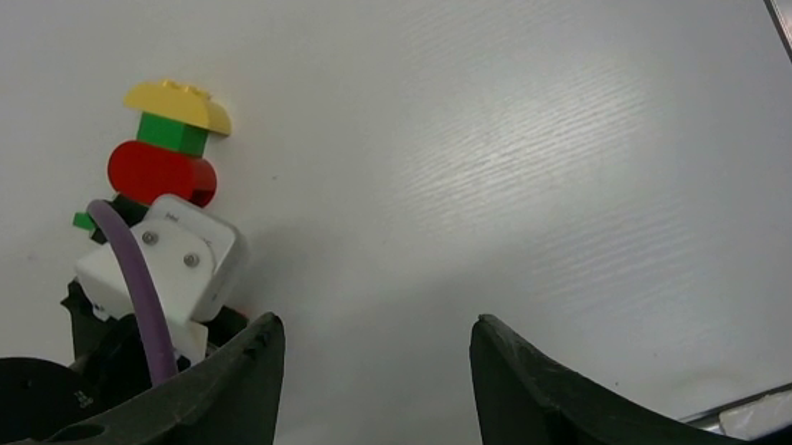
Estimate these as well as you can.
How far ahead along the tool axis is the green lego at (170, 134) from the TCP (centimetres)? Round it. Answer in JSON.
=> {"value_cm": 20}
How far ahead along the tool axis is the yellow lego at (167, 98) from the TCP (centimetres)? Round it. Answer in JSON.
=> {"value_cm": 21}
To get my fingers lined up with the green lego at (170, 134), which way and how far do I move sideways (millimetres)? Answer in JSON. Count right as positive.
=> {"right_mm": -127}
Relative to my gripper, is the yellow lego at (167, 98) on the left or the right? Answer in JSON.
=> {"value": "left"}
